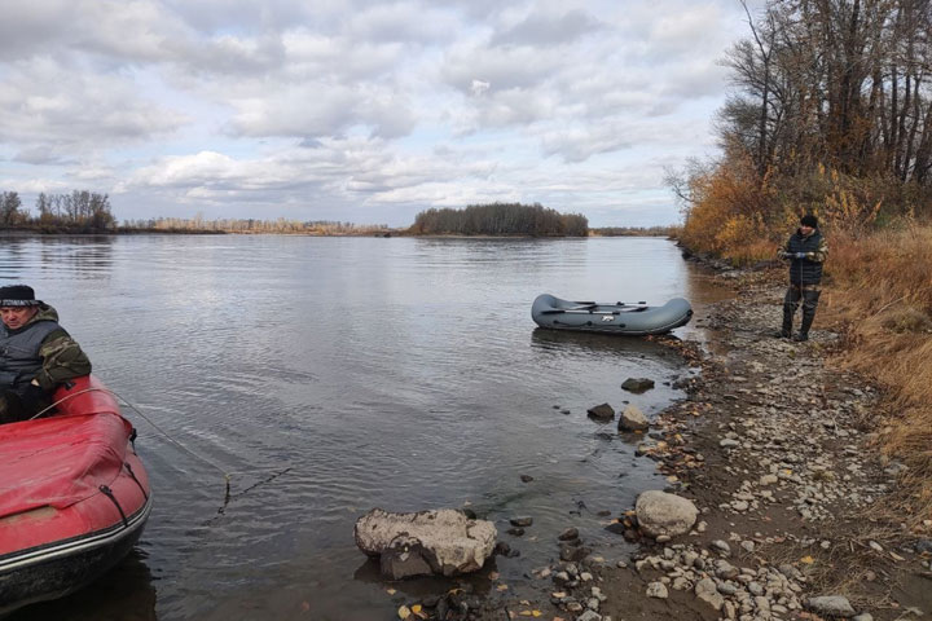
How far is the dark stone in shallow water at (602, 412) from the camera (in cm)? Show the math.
Edge pixels: (587, 416), (614, 410)
Physical size ≈ 38.5 cm
Apparent size = √((614 - 587)² + (416 - 410)²) = 28 px
Focal length ≈ 600 px
Depth = focal length · physical size / apparent size = 600 · 38.5 / 28 = 825.0 cm
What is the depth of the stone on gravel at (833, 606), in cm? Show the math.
Edge pixels: (806, 606), (852, 606)
Physical size ≈ 29.1 cm
Apparent size = 852 - 806 = 46 px
Depth = focal length · physical size / apparent size = 600 · 29.1 / 46 = 379.6 cm
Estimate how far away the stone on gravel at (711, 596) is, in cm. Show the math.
Edge pixels: (696, 583), (724, 603)
Physical size ≈ 23.0 cm
Apparent size = √((724 - 696)² + (603 - 583)²) = 34 px
Depth = focal length · physical size / apparent size = 600 · 23.0 / 34 = 405.9 cm
